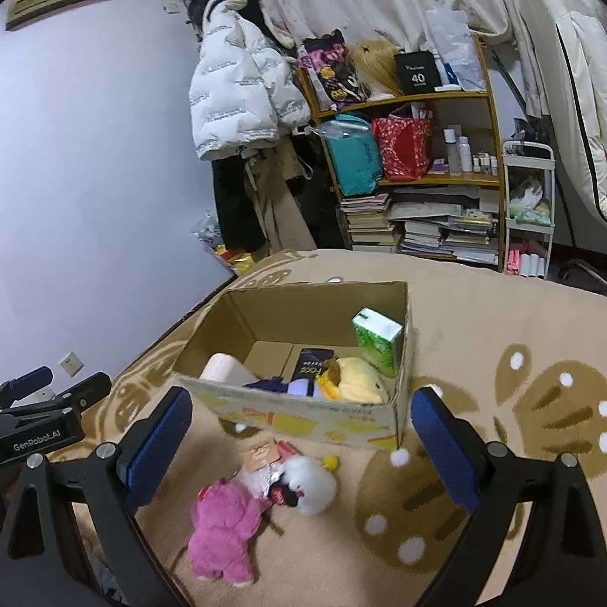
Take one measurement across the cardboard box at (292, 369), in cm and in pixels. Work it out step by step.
Actual span ≈ 17.5 cm
Opposite edges: (287, 434), (300, 284)
Span in the image = √((300 - 287)² + (434 - 284)²) = 151 px
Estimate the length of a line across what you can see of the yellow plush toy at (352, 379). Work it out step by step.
Actual span ≈ 6.6 cm
Opposite edges: (318, 375), (383, 383)
Span in the image = √((383 - 318)² + (383 - 375)²) = 65 px
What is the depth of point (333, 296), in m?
0.334
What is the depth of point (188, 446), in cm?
34.0
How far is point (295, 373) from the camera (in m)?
0.361
